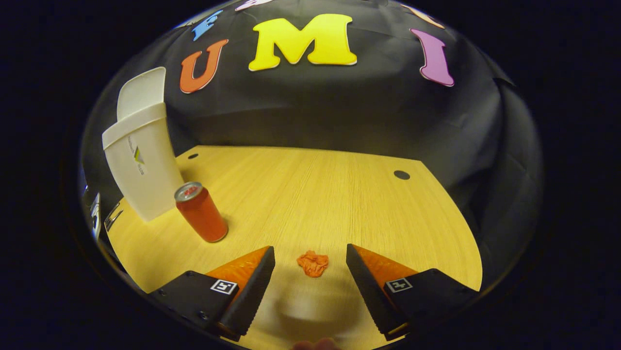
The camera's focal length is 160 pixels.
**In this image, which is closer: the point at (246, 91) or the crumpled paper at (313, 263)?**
Between the point at (246, 91) and the crumpled paper at (313, 263), the one that comes first in depth is the crumpled paper at (313, 263).

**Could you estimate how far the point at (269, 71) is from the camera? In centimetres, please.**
Relative to the camera, the point at (269, 71) sits at a depth of 38.3 centimetres.

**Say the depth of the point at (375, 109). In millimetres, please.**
The camera is separated from the point at (375, 109) by 435 millimetres.

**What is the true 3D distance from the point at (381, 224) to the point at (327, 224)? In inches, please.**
The distance of the point at (381, 224) from the point at (327, 224) is about 4.3 inches.

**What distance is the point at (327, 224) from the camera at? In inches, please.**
The point at (327, 224) appears at a camera distance of 10.9 inches.

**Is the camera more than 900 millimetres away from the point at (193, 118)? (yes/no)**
No

